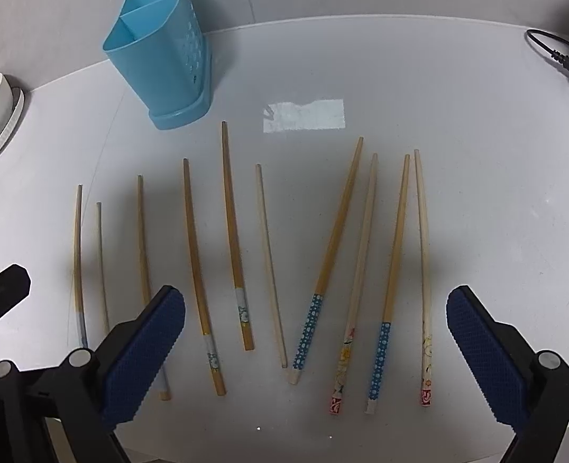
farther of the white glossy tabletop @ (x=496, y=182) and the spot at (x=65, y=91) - The spot at (x=65, y=91)
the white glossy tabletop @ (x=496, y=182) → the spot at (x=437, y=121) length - 9.0 centimeters
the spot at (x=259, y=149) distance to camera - 32.7 centimeters
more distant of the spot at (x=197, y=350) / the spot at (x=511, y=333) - The spot at (x=197, y=350)
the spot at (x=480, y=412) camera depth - 20.8 centimeters
